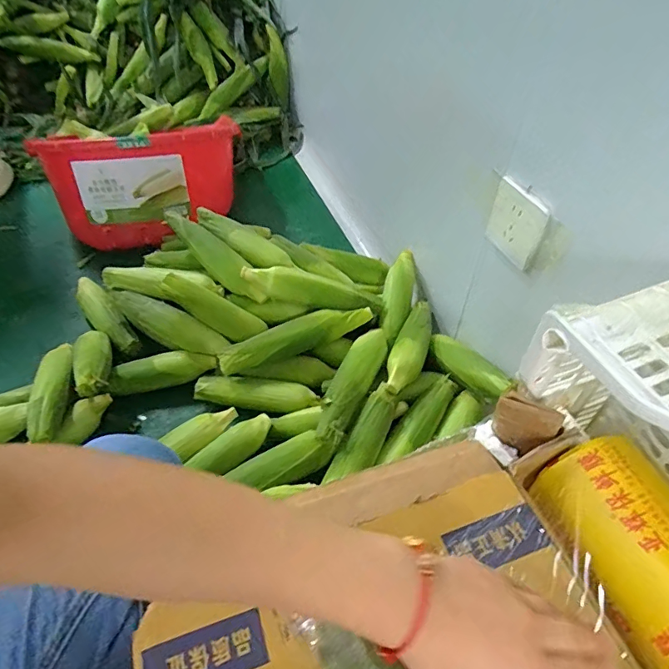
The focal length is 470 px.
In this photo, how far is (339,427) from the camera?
66.9 centimetres

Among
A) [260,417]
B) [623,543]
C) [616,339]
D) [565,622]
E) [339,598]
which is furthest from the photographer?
[260,417]

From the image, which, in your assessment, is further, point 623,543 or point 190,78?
point 190,78

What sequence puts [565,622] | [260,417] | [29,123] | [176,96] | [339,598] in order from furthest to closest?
1. [29,123]
2. [176,96]
3. [260,417]
4. [565,622]
5. [339,598]

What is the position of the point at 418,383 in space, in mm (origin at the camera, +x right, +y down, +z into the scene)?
(138, 80, 766)

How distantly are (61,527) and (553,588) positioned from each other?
1.110ft

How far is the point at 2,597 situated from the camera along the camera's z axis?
0.35m

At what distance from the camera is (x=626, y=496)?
404 mm

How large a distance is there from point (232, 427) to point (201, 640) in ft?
1.34

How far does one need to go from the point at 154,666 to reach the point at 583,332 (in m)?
0.39

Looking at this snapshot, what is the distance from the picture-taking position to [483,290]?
76.0cm

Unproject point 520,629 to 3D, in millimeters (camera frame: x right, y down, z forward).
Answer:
(108, 172, 273)

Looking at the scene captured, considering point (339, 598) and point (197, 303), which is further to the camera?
point (197, 303)

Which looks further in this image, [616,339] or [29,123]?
[29,123]

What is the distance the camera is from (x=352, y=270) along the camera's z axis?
0.95 m

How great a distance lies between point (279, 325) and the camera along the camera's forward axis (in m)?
0.79

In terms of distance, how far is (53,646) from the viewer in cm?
33.5

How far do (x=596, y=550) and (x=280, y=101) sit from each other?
144.2 centimetres

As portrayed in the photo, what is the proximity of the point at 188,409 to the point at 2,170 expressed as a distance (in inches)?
36.83

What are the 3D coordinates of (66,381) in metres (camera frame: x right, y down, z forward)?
(-0.421, 0.074, 0.738)

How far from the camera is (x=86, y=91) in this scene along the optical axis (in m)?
1.42

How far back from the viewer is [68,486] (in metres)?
0.24

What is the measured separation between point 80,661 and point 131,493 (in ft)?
0.62
